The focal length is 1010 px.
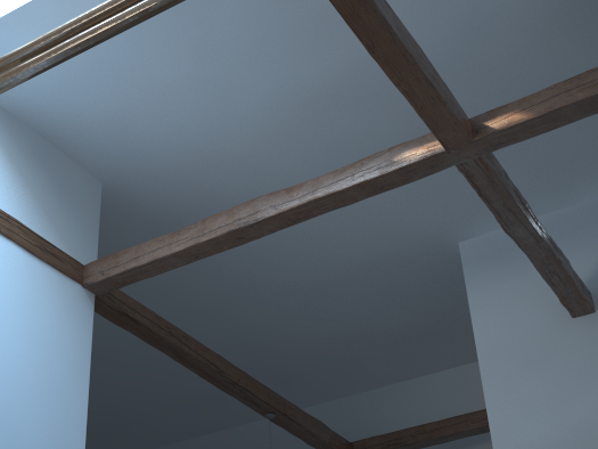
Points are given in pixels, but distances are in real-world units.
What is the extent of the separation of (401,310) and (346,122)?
86.2 inches

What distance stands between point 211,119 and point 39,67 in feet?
6.60

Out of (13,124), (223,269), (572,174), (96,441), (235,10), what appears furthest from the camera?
(96,441)

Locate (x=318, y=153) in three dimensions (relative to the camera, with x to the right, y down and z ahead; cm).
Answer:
(11, -40, 570)

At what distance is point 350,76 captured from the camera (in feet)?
17.0

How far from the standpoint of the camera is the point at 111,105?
17.2 ft

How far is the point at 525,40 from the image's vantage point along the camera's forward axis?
5.04 meters

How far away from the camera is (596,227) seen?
613cm

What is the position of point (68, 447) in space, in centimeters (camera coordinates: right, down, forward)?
(-111, 108, 480)

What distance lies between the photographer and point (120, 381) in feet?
26.3

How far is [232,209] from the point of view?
5.01 m

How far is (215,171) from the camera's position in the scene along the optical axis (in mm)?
5781

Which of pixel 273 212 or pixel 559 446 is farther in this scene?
pixel 559 446

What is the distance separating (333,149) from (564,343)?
5.69 ft

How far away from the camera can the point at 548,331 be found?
5964 millimetres

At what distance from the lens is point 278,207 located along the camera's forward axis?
4857 millimetres

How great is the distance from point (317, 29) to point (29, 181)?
1.69 meters

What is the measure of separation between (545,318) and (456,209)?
2.74 ft

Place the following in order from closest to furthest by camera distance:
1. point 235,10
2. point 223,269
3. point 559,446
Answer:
point 235,10 → point 559,446 → point 223,269

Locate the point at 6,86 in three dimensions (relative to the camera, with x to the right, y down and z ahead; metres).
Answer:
(-1.02, -0.48, 3.49)

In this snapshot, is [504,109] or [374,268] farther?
[374,268]

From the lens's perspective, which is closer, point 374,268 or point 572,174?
point 572,174

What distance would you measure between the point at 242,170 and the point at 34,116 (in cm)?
121
